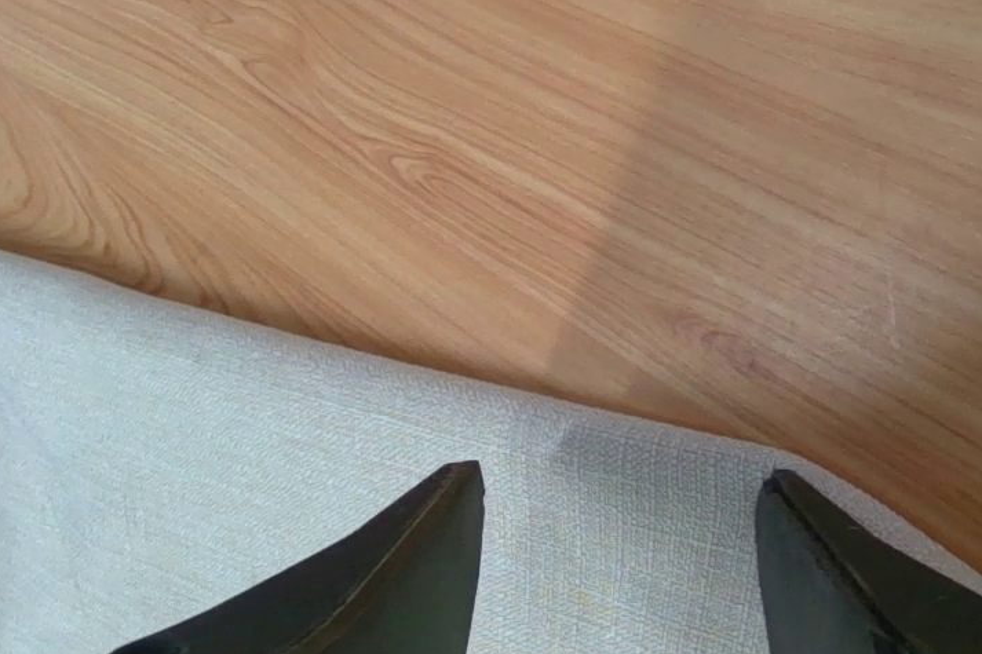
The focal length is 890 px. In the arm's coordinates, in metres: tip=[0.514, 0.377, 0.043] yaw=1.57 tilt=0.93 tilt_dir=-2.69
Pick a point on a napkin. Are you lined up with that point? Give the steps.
Napkin: pixel (61, 426)
Going straight down, the gripper lands at: (669, 464)
Offset right in the picture ≈ -0.214 m
Offset up in the picture ≈ -0.006 m, after correcting for the viewing angle (in raw pixels, the point is above the landing spot)
Picture right, in the arm's axes = (cos(yaw), sin(yaw)) = (cos(1.57), sin(1.57)) = (0.001, 1.000)
Picture up, in the arm's axes = (-sin(yaw), cos(yaw)) = (-1.000, 0.001)
Move = offset right × picture right + offset up × picture up = -0.214 × (0.001, 1.000) + (-0.006) × (-1.000, 0.001) = (0.006, -0.214) m
New position = tip + move = (0.514, 0.377) + (0.006, -0.214) = (0.520, 0.163) m
Length of the move = √(0.006² + (-0.214)²) = 0.214 m
Lined up (within 0.02 m)? 0.214 ≥ 0.02, so no
